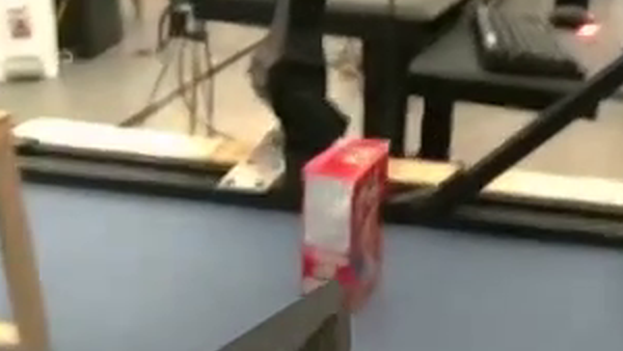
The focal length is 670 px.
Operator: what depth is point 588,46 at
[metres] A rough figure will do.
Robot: 1.15 m
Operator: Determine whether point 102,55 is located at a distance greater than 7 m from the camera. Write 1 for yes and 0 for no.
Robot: 0
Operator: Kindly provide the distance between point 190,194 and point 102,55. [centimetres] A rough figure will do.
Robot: 401 cm
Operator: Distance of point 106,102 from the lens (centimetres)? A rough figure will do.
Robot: 368 cm
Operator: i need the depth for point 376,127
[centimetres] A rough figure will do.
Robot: 109 cm
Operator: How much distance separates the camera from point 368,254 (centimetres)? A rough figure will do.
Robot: 53 cm
